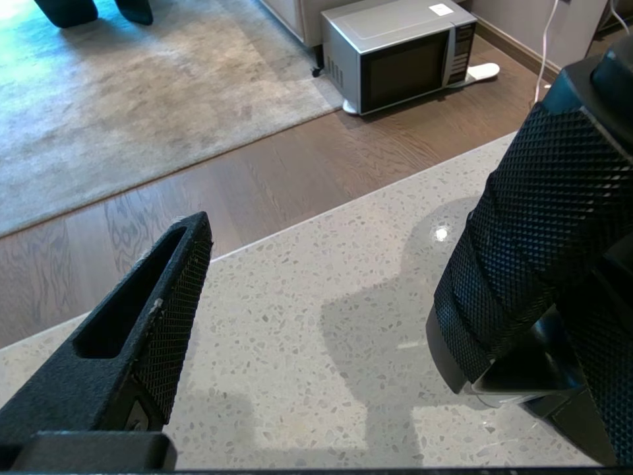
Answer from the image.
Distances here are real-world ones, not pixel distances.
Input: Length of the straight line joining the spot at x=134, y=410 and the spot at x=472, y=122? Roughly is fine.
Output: 169 centimetres
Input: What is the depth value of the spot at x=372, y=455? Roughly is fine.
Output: 20 centimetres
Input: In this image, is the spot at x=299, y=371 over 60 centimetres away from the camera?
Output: No
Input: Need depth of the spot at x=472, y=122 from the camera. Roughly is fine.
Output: 157 centimetres
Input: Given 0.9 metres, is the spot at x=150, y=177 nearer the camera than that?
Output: No
